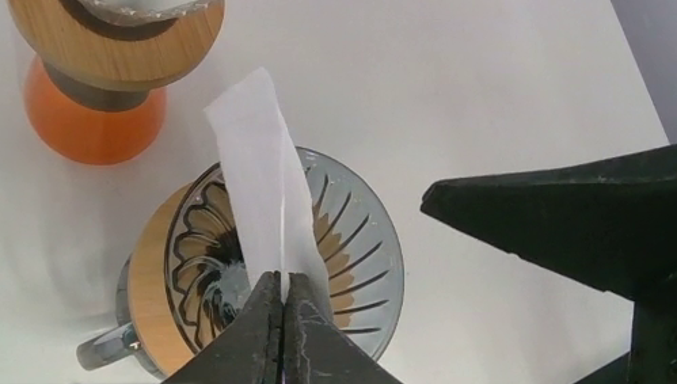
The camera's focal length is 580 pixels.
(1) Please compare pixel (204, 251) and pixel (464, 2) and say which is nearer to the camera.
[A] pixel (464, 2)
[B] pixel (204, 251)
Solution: B
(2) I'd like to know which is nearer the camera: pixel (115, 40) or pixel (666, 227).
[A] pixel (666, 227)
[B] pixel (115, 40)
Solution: A
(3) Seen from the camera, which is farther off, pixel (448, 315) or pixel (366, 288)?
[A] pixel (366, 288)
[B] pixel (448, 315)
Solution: B
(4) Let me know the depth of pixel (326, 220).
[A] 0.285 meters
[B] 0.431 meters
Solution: A
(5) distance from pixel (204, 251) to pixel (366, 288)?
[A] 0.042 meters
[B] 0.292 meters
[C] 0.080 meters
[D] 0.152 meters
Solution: C
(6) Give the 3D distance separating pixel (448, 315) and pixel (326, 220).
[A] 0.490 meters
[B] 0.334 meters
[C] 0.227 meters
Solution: C
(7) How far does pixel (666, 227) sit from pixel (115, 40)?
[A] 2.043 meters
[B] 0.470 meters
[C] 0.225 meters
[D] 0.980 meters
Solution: C
